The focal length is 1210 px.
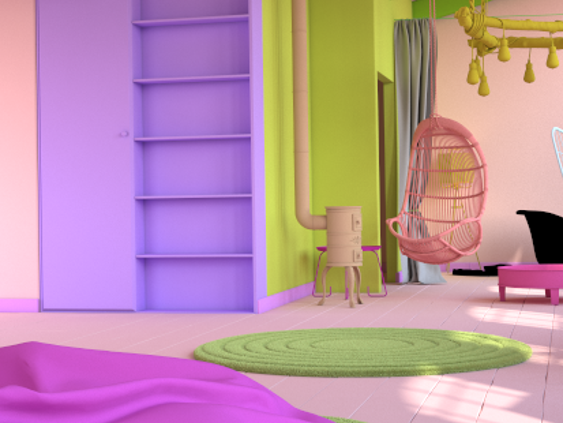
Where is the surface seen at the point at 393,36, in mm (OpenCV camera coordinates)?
(1179, -1853, 12782)

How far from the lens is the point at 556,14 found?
14.2 meters

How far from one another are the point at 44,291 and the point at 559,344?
4431 millimetres

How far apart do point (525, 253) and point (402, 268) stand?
252 cm

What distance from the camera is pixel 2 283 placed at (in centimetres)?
996

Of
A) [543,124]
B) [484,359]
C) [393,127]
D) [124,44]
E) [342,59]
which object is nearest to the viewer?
[484,359]

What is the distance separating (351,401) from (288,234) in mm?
5327

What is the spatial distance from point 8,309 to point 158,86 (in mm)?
2209

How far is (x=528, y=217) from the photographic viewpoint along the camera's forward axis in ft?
43.4

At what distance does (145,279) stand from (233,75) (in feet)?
6.02

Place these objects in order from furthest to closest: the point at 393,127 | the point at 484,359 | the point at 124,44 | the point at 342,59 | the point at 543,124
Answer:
1. the point at 543,124
2. the point at 393,127
3. the point at 342,59
4. the point at 124,44
5. the point at 484,359

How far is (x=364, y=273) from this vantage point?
1148 centimetres

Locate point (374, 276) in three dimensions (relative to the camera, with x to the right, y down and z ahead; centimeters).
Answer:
(87, 61, 1147)

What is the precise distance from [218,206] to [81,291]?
1311 mm

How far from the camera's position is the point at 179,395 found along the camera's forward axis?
9.74 feet

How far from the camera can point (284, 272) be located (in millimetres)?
10385

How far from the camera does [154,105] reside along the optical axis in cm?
988

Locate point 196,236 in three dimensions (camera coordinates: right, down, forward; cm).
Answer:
(-69, 20, 981)

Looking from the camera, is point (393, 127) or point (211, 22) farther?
point (393, 127)

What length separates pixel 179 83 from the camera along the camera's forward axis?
32.3ft

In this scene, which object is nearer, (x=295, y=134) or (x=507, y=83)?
(x=295, y=134)

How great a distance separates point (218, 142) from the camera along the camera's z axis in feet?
32.0

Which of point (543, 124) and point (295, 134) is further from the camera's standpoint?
point (543, 124)
